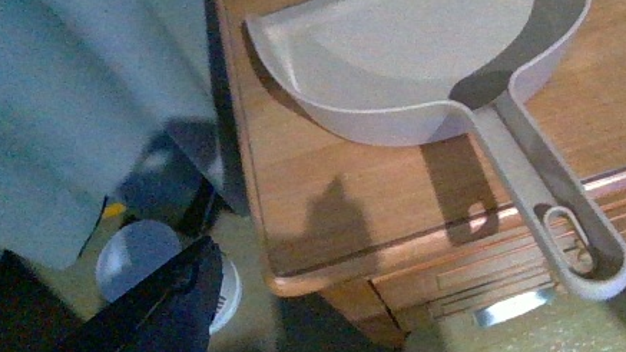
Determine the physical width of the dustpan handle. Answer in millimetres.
approx. 30 millimeters
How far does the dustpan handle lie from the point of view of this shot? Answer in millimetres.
approx. 279 millimeters
